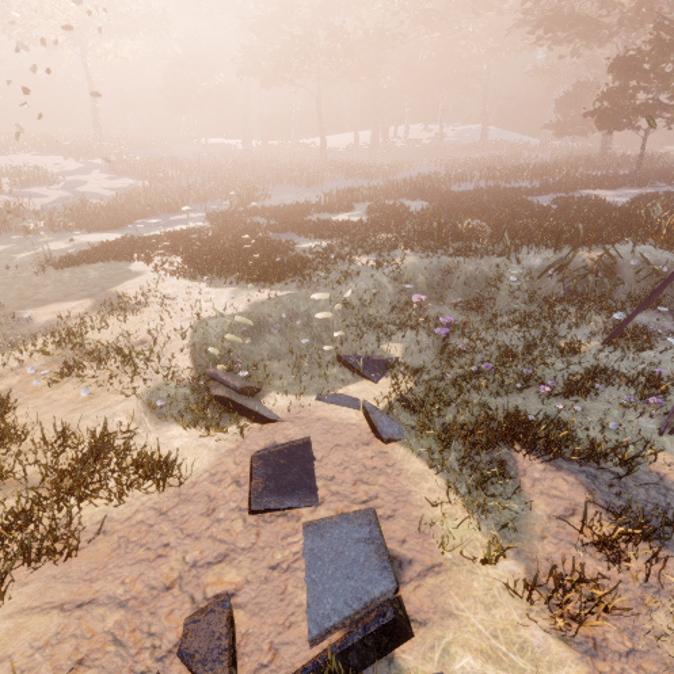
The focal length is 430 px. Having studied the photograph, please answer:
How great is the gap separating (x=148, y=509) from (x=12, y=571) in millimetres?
1806

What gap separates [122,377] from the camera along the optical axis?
31.6 ft

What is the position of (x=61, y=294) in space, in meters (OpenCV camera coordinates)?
(-9.83, -1.50, 14.94)

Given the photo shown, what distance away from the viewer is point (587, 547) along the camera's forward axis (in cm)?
592

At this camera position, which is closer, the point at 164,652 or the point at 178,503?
the point at 164,652

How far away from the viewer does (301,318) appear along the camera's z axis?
1193 cm

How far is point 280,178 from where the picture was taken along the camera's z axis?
41.5 metres

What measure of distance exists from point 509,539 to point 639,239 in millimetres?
13966

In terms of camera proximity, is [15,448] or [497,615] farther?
[15,448]

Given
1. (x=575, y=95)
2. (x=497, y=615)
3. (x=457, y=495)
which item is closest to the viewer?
(x=497, y=615)

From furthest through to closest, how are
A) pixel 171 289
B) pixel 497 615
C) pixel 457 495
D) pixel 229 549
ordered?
pixel 171 289 → pixel 457 495 → pixel 229 549 → pixel 497 615

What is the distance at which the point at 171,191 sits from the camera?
35.4 metres

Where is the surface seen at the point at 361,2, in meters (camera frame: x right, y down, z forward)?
(2.72, -38.89, 50.16)

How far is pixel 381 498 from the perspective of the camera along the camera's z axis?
22.3 ft

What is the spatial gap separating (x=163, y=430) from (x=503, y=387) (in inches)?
283

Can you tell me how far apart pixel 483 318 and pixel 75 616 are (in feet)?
38.2

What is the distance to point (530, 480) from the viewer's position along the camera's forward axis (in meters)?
7.04

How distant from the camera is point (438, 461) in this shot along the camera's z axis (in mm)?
7264

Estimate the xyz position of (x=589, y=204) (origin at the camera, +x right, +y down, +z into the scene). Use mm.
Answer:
(12635, -6703, 22501)

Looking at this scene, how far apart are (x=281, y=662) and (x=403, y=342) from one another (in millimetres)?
8201

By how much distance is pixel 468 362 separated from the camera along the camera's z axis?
1061 cm

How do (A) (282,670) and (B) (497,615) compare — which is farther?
(B) (497,615)

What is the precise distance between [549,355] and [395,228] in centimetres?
1104
